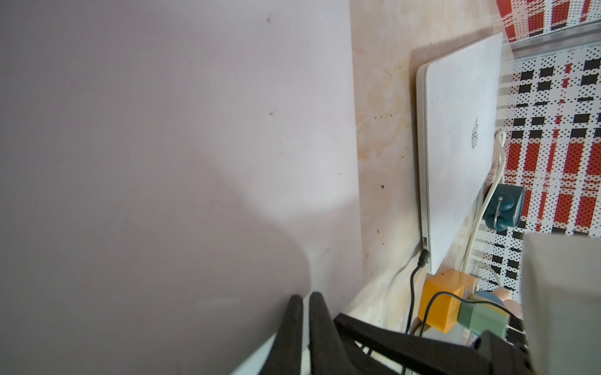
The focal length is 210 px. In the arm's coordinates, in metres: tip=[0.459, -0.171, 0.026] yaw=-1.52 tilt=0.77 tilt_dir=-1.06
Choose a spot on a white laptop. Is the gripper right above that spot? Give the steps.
White laptop: at (458, 81)
Going straight down, the gripper lands at: (302, 304)
Error right in the picture: about 0.199 m
Error up in the picture: about 0.126 m
Picture right, in the arm's axes = (cos(yaw), sin(yaw)) = (cos(-1.52), sin(-1.52)) = (0.051, -0.999)
Picture up, in the arm's axes = (-sin(yaw), cos(yaw)) = (0.999, 0.051)
Move = error right * picture right + error up * picture up = 0.199 * (0.051, -0.999) + 0.126 * (0.999, 0.051) = (0.136, -0.192) m
Goal = tip + move = (0.459, -0.171) + (0.136, -0.192) = (0.595, -0.363) m
Distance to move = sqrt(0.136^2 + (-0.192)^2) = 0.235 m
Lined up (within 0.02 m)? 0.235 >= 0.02, so no
